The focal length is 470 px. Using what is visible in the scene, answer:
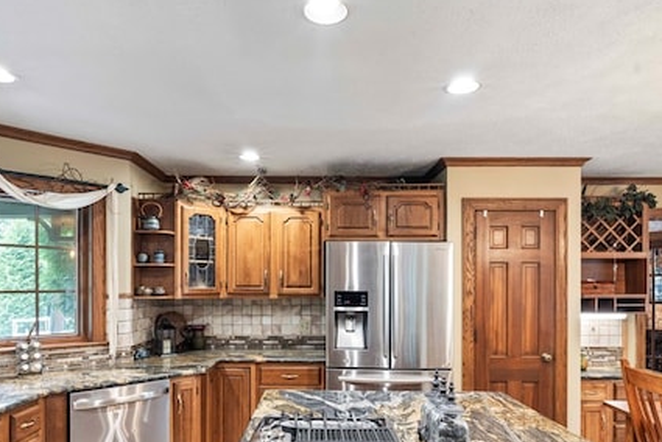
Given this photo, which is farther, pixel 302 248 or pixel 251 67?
pixel 302 248

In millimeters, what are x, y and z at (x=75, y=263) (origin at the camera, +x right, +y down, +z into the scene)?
(-1861, 316, 3299)

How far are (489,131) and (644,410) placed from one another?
1.75 meters

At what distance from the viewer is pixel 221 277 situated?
152 inches

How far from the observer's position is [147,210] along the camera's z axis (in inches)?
146

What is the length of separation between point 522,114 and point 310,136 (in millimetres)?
1277

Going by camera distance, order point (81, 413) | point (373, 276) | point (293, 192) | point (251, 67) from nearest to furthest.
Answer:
point (251, 67) < point (81, 413) < point (373, 276) < point (293, 192)

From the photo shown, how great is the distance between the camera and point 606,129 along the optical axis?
119 inches

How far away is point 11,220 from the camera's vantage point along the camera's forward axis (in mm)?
2991

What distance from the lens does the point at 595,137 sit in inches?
125

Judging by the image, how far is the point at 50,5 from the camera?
5.36 ft

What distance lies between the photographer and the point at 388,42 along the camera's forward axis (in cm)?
193

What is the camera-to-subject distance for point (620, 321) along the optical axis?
4297mm

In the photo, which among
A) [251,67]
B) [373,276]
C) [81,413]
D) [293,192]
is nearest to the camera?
[251,67]

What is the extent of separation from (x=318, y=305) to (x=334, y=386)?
3.32 feet

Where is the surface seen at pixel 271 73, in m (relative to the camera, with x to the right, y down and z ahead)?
(-0.27, -0.67, 2.19)

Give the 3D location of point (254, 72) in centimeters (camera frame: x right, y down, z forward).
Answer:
(-35, -67, 217)

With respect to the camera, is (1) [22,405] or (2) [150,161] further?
(2) [150,161]

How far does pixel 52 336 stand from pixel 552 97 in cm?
344

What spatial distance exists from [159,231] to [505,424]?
2.82 meters

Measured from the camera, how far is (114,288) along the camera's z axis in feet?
10.9

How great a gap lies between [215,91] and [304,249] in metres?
1.84
